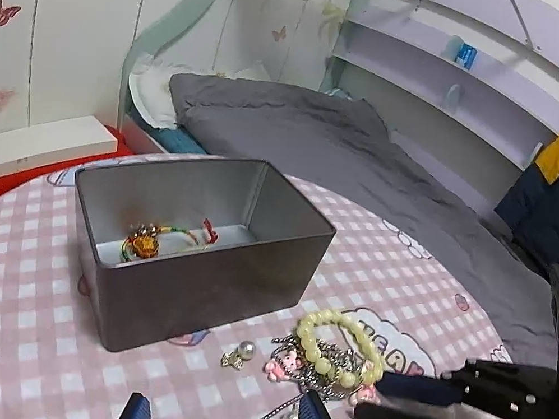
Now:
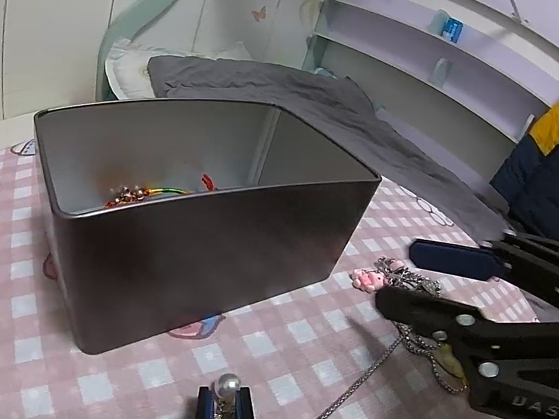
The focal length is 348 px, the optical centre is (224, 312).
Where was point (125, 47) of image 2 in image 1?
[148, 63]
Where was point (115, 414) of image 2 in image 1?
[126, 394]
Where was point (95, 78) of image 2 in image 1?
[118, 92]
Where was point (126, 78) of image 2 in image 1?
[148, 94]
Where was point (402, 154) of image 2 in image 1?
[410, 179]
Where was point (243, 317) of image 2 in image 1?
[223, 333]
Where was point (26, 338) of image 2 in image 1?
[64, 337]
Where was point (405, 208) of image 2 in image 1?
[383, 243]
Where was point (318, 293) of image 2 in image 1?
[285, 316]
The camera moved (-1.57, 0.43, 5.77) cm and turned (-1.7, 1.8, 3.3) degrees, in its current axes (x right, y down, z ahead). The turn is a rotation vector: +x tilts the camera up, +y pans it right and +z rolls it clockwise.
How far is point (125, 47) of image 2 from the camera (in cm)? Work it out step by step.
Match in image 1: (148, 63)
Lens distortion: too large to triangulate
Depth ≈ 96.9 cm
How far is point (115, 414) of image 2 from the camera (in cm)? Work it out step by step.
Match in image 1: (126, 394)
Lens distortion: too large to triangulate
Depth ≈ 11.8 cm
